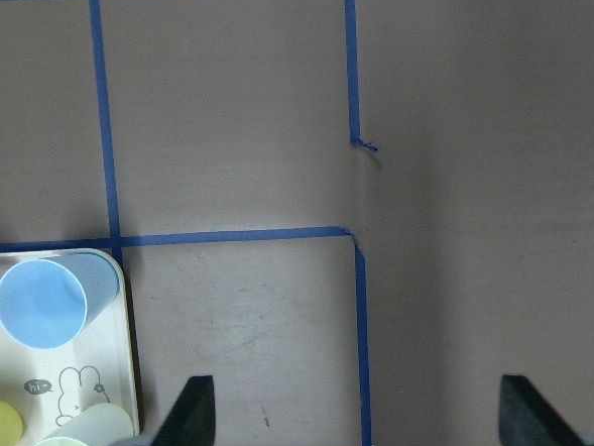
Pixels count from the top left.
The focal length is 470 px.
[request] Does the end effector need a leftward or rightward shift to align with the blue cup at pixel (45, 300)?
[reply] left
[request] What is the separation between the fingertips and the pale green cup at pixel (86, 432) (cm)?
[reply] 36.0
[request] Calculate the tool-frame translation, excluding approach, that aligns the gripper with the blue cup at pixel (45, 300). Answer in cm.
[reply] left 27.5, down 5.1
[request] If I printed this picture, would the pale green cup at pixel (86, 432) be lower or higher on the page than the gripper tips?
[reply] lower
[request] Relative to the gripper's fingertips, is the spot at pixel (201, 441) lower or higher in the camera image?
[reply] lower
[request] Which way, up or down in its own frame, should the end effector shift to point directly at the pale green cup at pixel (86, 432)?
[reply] down
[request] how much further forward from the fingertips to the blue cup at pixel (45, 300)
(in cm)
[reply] 26.8
